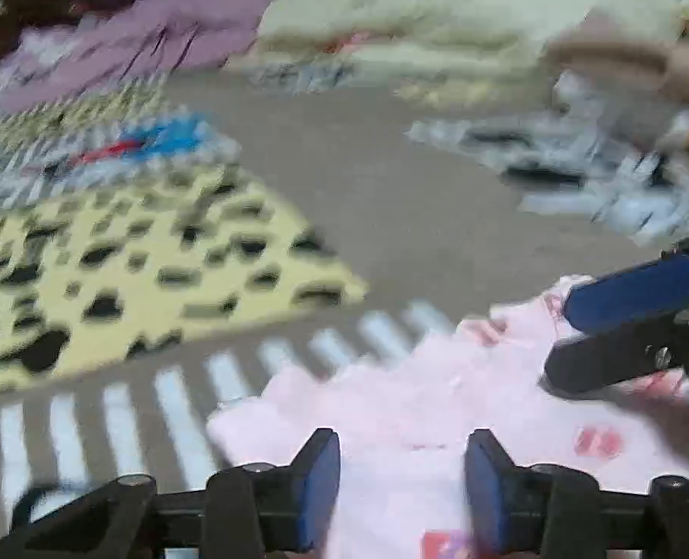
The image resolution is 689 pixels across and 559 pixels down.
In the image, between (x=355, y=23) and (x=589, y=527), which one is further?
(x=355, y=23)

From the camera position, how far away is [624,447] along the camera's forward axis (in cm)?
15.7

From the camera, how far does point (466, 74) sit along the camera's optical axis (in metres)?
0.811

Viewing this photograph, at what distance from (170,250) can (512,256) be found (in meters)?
0.193

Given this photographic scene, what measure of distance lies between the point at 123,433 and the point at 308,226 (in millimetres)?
185

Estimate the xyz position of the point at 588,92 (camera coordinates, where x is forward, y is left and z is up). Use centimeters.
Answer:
(53.1, -24.8, 19.8)

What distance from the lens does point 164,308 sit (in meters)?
0.263

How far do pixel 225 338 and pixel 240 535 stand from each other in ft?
0.550

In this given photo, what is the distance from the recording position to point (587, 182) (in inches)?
15.53

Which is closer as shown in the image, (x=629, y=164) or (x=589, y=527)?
(x=589, y=527)

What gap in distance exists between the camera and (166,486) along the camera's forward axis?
166 millimetres

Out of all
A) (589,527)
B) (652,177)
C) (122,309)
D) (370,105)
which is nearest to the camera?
(589,527)

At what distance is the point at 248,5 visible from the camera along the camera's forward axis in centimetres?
118.5

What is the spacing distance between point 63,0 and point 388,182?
1348 millimetres

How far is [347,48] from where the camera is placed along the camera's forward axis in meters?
0.956

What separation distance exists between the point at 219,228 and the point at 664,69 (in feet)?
1.299

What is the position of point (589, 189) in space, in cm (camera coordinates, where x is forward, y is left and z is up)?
(38.2, -17.6, 6.7)

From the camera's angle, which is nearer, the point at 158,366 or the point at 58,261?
the point at 158,366

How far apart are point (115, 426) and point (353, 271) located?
5.66 inches

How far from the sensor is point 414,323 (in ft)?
0.800

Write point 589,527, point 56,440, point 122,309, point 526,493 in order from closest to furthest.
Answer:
1. point 589,527
2. point 526,493
3. point 56,440
4. point 122,309

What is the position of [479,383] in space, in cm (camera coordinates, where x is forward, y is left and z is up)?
(19.3, -4.7, -3.6)

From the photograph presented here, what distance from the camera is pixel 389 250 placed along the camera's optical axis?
0.307 metres
